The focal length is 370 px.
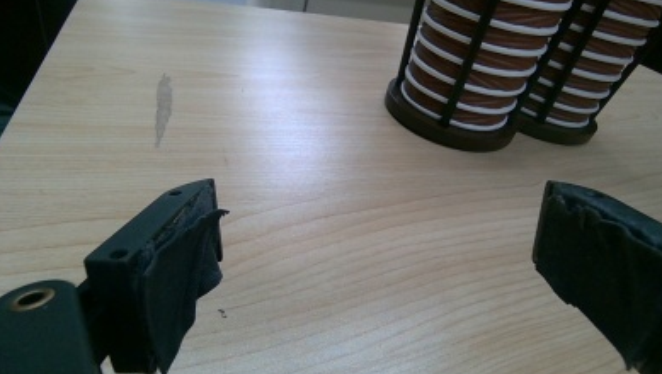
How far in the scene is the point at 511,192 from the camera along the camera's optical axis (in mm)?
234

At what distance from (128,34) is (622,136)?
1.498ft

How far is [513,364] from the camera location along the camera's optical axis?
0.14 meters

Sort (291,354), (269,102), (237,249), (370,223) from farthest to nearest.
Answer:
(269,102) > (370,223) > (237,249) > (291,354)

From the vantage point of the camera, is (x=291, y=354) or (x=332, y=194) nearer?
(x=291, y=354)

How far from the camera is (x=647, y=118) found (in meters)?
0.40

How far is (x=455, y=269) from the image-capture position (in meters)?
0.17

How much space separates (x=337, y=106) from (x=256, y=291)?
6.88 inches

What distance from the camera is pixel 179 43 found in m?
0.32

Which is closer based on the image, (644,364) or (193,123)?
(644,364)

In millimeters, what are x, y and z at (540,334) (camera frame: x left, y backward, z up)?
(-89, -153, -63)

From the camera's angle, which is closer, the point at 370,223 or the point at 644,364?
the point at 644,364

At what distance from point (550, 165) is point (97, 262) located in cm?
29.4

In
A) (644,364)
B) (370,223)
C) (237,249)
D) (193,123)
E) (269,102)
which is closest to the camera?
(644,364)

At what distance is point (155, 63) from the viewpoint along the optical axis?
284 millimetres

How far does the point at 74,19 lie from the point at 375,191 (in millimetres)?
302

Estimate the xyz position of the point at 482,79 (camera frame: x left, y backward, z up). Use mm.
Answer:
(-99, -240, 71)

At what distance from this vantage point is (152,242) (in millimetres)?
67

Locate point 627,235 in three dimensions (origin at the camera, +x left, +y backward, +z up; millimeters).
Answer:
(-55, -67, -9)

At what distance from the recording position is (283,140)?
0.23 metres

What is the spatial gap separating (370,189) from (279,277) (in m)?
0.08

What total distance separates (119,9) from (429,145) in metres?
0.32

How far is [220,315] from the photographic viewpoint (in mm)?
136
